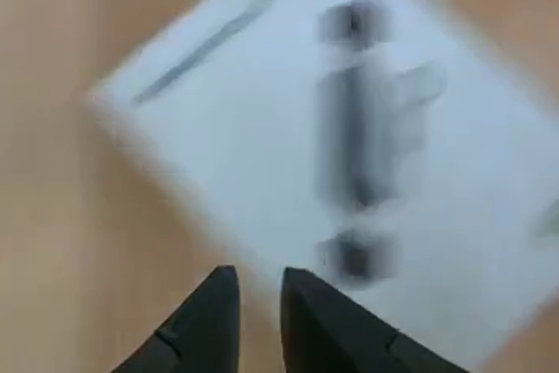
* **remaining stroke from fingertips to the white card at x=520, y=205:** 3 cm
* **the white card at x=520, y=205 offset from gripper (L/R):** 7 cm to the right
